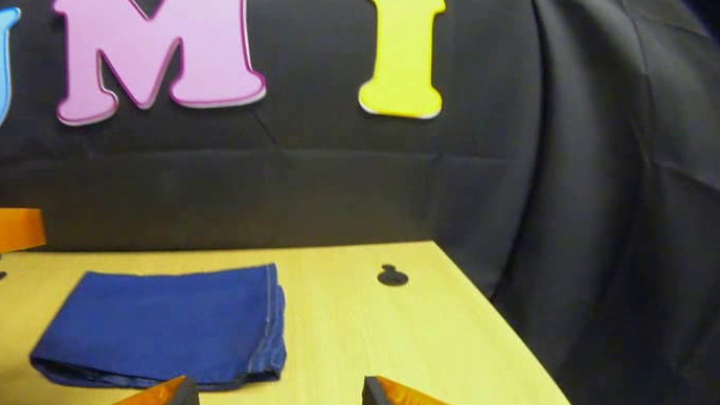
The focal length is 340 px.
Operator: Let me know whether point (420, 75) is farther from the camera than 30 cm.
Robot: yes
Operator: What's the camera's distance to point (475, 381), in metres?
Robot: About 0.345 m from the camera.
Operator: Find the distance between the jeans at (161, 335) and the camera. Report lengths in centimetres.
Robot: Approximately 33.1 cm.
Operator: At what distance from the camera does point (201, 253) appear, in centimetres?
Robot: 60.5 cm from the camera.
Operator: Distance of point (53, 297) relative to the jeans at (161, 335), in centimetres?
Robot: It comes to 30.5 cm.
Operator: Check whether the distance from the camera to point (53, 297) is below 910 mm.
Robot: yes
